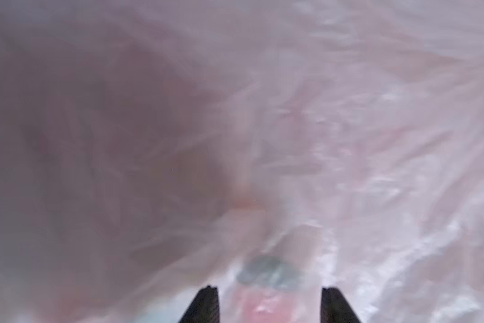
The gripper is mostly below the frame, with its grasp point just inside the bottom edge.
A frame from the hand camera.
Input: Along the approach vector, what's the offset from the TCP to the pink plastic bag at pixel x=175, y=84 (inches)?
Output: Estimated 1.7 inches.
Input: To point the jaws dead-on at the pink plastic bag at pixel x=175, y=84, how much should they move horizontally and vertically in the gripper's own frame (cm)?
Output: It's 3.3 centimetres to the left and 5.4 centimetres up in the gripper's frame.
